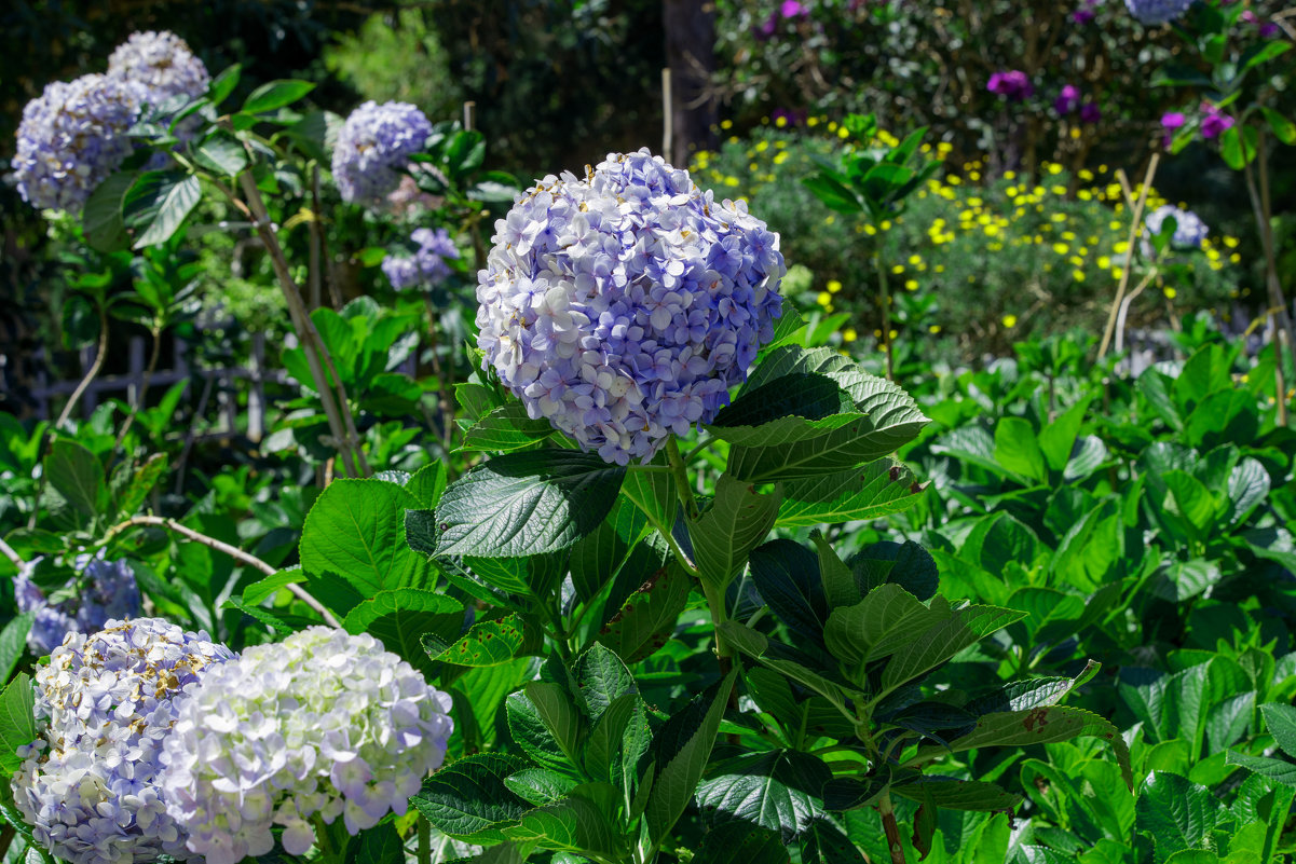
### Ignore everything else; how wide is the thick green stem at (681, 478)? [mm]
I'd estimate 7 mm.

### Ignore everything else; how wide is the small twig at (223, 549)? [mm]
I'd estimate 7 mm.

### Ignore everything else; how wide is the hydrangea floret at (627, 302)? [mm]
I'd estimate 165 mm.

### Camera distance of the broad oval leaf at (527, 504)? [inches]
About 30.1 in.

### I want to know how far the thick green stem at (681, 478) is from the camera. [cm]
That's 82.0 cm.

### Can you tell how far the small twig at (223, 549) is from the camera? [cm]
104.4 cm or so.

